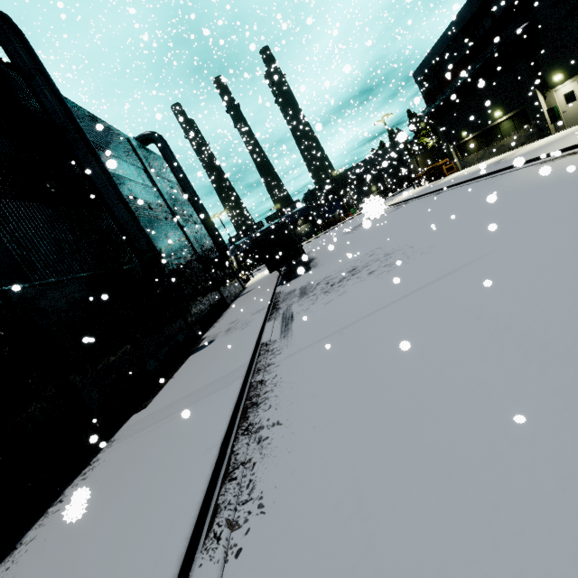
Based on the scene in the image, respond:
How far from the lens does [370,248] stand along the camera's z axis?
16312 mm

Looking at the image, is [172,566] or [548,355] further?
[548,355]

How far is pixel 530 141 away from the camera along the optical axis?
2162 cm

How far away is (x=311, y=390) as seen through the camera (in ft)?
18.2

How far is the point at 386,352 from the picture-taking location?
539 centimetres

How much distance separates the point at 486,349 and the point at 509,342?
0.29 metres

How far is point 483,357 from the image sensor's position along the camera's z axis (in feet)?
13.1

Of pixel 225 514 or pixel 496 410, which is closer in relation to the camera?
pixel 496 410

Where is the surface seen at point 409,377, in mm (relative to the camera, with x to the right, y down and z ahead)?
(1830, 1350, 4387)

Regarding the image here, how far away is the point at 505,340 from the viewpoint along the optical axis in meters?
4.08

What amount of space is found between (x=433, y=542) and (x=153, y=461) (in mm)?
5149

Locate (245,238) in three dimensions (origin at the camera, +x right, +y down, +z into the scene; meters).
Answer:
(-12.08, -13.82, 79.69)

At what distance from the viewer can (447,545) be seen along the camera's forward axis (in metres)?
2.29

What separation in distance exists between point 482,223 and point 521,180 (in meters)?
5.40

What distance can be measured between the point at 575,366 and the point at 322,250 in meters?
26.7

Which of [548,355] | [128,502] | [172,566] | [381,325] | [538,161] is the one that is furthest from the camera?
[538,161]

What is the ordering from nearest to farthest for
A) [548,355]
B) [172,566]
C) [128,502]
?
1. [172,566]
2. [548,355]
3. [128,502]

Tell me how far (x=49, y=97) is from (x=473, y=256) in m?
16.3

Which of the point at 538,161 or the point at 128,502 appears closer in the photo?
the point at 128,502

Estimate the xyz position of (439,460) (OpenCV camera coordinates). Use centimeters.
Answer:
(155, 176, 297)

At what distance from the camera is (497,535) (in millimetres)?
2195

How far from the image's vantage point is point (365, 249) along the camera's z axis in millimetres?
16938

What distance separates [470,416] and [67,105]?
54.8 ft
